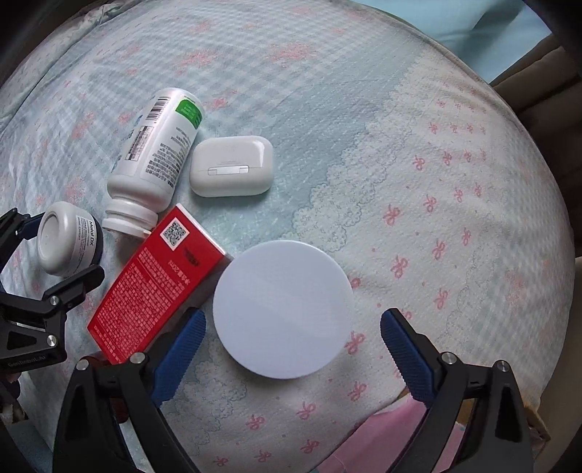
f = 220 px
the round flat white lidded tub width, estimated: 6.8 cm.
the white earbud case depth value: 13.2 cm.
the round flat white lidded tub depth value: 10.1 cm.
point-to-point distance the white earbud case at (x=231, y=166)–the round flat white lidded tub at (x=282, y=309): 9.3 cm.
